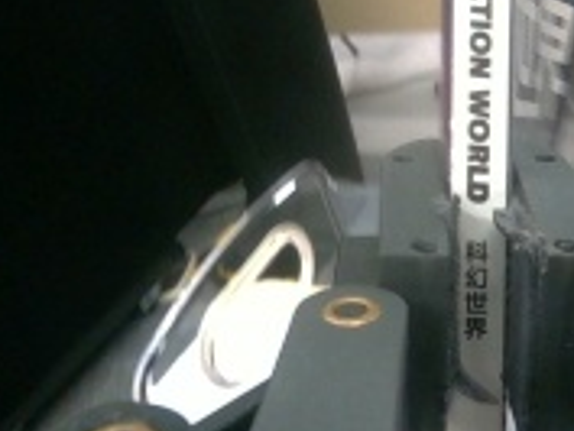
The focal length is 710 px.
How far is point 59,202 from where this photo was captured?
4.493ft

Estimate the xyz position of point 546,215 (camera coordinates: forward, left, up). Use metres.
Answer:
(0.081, -0.031, 0.000)

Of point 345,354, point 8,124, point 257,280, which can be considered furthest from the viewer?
point 8,124

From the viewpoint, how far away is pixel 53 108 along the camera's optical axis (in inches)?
51.80

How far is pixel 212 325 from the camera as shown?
11.64 inches

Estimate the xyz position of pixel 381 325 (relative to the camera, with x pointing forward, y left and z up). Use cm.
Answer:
(6.9, -0.9, -1.1)

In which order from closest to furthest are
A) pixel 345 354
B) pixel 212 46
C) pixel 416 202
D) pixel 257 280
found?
pixel 345 354 → pixel 416 202 → pixel 257 280 → pixel 212 46

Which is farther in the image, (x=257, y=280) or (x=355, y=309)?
(x=257, y=280)

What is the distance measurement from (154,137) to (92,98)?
16.8 centimetres

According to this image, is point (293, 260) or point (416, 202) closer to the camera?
point (416, 202)

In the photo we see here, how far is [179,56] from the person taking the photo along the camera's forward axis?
150.5 centimetres

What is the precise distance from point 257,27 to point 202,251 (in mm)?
566

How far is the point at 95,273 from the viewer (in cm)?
146.5

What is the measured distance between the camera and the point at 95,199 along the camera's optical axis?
142.5cm

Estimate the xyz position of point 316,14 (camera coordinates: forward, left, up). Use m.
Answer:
(1.311, -0.056, 0.378)

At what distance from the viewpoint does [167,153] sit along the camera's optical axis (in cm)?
153.5

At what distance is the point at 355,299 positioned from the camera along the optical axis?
0.074 m

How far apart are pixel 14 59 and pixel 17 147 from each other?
0.485 ft

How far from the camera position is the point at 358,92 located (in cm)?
223.0

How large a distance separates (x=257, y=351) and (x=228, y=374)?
20 millimetres

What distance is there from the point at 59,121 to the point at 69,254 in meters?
0.251

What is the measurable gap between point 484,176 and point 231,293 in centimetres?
22.4

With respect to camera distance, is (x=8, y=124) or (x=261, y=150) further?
(x=261, y=150)
